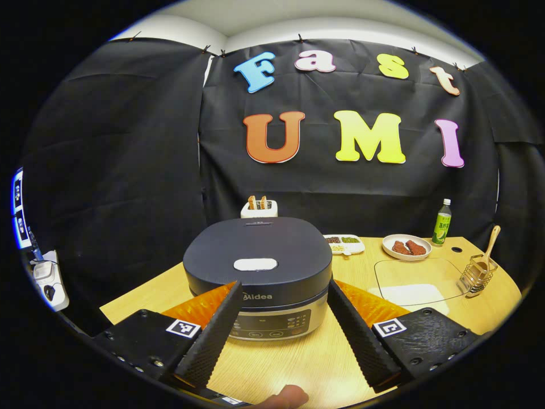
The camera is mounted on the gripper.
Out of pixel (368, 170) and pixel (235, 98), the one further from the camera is pixel (235, 98).
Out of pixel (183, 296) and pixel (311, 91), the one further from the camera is pixel (311, 91).
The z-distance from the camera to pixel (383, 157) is 27.8 inches.
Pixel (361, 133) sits 28.4 inches from the camera.
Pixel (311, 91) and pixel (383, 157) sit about 20.8 inches from each other.
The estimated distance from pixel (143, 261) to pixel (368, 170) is 47.5 inches.
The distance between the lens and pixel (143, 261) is 27.5 inches.
